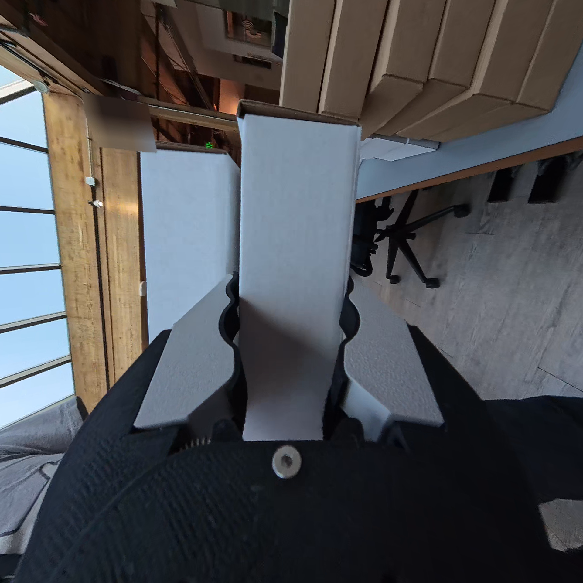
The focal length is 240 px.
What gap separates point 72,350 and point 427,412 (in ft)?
18.947

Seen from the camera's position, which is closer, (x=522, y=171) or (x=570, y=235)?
(x=570, y=235)

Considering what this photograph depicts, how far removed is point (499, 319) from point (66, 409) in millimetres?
1337

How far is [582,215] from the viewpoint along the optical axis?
773 millimetres

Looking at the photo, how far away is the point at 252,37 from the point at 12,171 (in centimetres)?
421.4

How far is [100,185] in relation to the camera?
3587 millimetres

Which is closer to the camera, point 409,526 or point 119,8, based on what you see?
point 409,526

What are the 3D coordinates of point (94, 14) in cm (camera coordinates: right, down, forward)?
(-246.4, -346.3, 306.0)

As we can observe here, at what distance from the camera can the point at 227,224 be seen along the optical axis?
0.467ft

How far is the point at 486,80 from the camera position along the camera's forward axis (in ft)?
0.704

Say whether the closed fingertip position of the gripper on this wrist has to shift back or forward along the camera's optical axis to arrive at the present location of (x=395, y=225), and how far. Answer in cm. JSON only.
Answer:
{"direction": "forward", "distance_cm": 132.7}

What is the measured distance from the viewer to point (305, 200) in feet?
0.341

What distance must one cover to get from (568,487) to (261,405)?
61.4cm

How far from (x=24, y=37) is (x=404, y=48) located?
3.724 m

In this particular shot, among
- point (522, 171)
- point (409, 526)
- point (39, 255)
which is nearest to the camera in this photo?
point (409, 526)

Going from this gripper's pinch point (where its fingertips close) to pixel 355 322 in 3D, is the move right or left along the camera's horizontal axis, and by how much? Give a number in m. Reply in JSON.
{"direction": "right", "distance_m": 0.027}

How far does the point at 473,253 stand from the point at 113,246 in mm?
4572

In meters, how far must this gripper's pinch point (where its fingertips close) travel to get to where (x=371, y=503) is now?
0.121

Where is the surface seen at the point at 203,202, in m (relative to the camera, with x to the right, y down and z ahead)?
(-0.051, -0.051, 0.140)

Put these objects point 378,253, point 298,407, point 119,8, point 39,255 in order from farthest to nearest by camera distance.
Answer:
1. point 39,255
2. point 119,8
3. point 378,253
4. point 298,407

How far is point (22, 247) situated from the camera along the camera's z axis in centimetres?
352.4

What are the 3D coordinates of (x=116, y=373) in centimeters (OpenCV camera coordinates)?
(-317.5, 148.2, 442.9)

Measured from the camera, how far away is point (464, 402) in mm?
65

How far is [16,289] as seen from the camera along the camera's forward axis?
3550 mm

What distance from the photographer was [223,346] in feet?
0.272

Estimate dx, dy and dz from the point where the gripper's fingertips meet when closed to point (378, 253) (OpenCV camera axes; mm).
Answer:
(741, -311, 1926)

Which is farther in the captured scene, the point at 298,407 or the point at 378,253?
the point at 378,253
